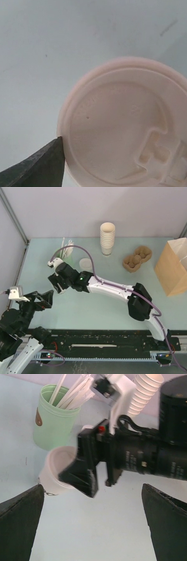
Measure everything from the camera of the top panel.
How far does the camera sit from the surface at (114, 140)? Depth: 14.6 cm.
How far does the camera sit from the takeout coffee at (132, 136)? Depth: 14.5 cm.
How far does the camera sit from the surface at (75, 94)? Depth: 14.7 cm.
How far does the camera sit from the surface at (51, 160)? Depth: 12.1 cm.
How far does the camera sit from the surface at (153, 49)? Depth: 30.0 cm.
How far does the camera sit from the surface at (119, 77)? Depth: 14.3 cm.
